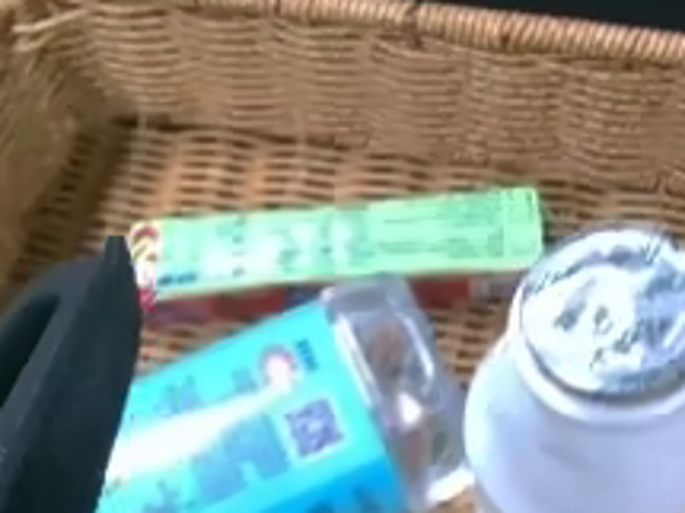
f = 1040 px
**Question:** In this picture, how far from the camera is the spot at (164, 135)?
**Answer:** 14.6 in

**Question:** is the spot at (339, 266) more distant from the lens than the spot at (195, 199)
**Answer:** No

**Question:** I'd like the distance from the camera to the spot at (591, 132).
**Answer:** 12.7 in

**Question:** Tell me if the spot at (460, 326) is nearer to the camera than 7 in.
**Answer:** No

